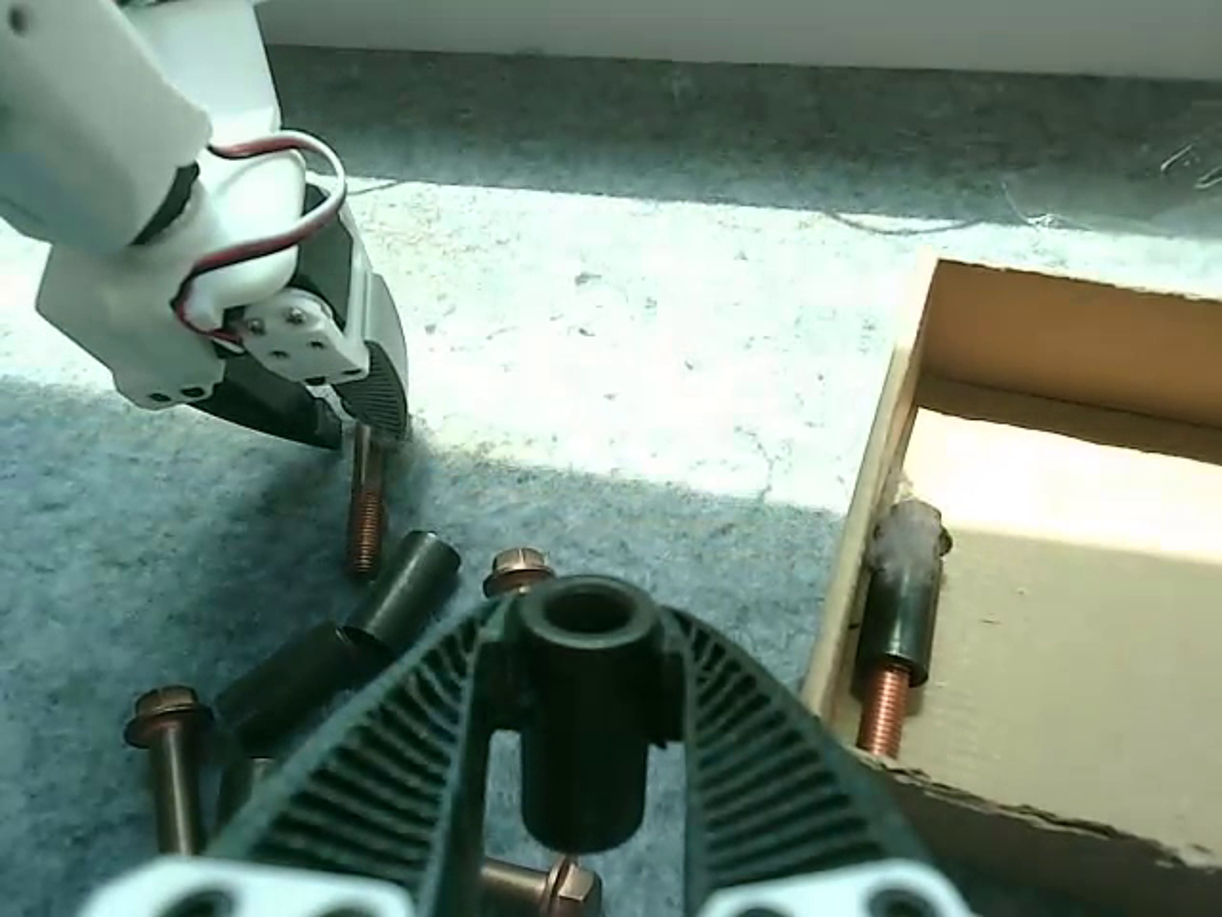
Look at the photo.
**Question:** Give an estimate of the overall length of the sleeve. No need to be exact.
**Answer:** It's 4 cm long.

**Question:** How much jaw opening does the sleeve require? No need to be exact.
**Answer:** Close to 2 cm.

